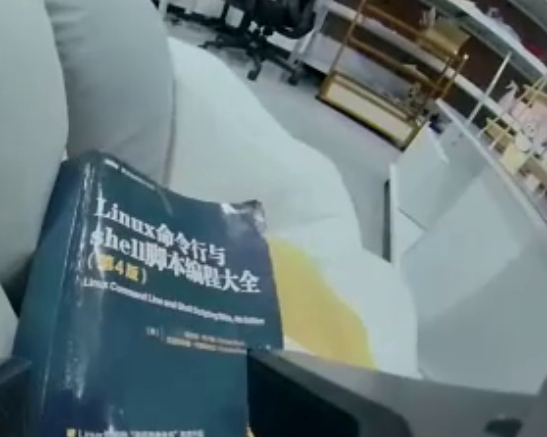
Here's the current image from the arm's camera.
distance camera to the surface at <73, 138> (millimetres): 208
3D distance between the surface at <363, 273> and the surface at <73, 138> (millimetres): 413
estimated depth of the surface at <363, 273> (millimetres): 455
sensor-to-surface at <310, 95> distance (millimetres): 1955
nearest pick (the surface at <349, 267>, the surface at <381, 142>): surface at <349, 267>
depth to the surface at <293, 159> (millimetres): 436
